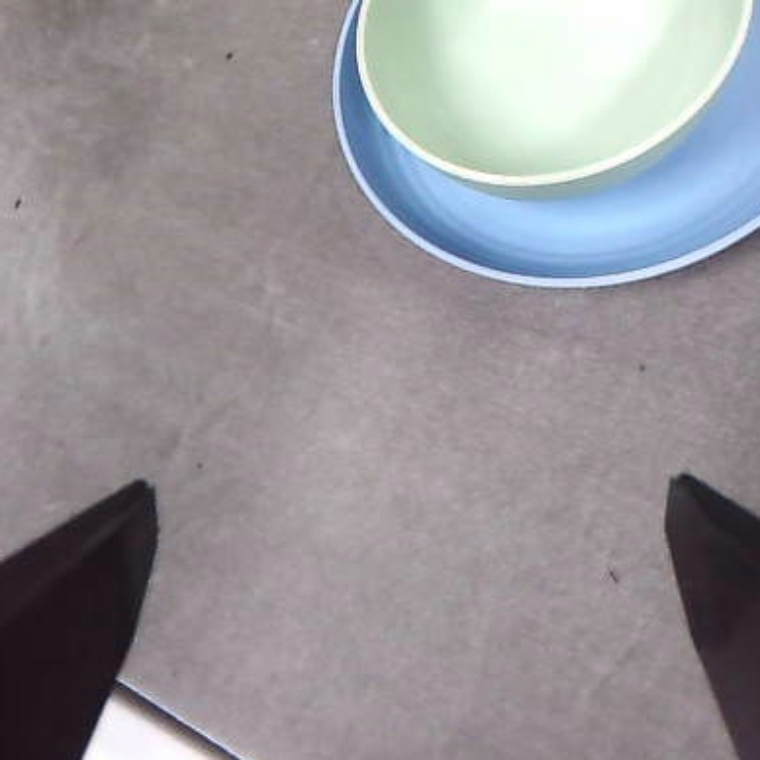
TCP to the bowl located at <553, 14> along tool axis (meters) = 0.283
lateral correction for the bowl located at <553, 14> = right
